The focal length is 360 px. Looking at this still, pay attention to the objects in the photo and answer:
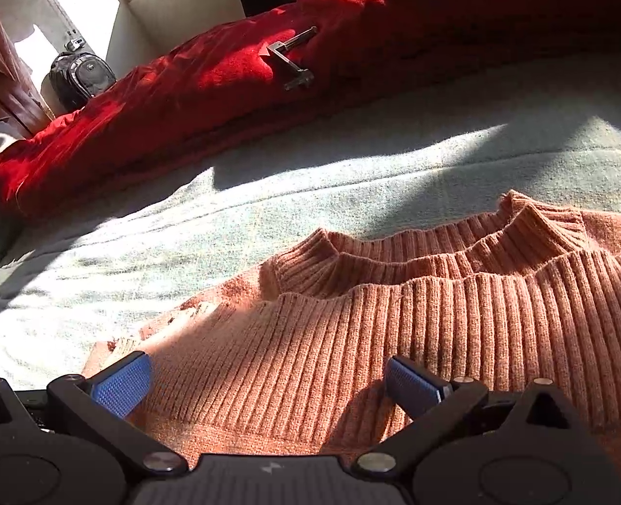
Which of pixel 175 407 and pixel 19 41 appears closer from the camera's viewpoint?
pixel 175 407

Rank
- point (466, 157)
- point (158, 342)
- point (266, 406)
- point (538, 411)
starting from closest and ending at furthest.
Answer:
point (538, 411)
point (266, 406)
point (158, 342)
point (466, 157)

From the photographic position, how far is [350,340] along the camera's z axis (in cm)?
16.6

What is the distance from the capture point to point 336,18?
15.30 inches

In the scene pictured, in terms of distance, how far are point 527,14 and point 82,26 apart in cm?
206.3

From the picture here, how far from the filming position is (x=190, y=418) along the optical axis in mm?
164

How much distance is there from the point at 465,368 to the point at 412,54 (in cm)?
36.6

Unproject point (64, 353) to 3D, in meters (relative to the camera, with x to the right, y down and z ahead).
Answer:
(-0.255, 0.104, 0.307)

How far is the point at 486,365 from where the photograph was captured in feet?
0.424

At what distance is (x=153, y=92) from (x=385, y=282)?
1.795 ft

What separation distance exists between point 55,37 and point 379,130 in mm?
1858

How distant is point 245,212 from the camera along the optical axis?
336mm

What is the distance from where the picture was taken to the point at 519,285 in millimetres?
151

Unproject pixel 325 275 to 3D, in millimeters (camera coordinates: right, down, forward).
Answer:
(9, 14, 219)

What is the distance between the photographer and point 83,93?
4.143 ft

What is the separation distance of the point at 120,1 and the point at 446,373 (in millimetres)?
2549

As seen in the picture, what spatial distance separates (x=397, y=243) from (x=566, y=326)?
0.116m

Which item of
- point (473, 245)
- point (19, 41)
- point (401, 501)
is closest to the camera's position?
point (401, 501)

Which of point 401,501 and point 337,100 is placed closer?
point 401,501

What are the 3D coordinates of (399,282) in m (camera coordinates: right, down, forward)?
(0.048, 0.016, 0.190)

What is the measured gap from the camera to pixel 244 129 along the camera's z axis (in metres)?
0.455

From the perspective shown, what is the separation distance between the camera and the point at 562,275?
0.450ft

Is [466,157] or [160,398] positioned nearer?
[160,398]
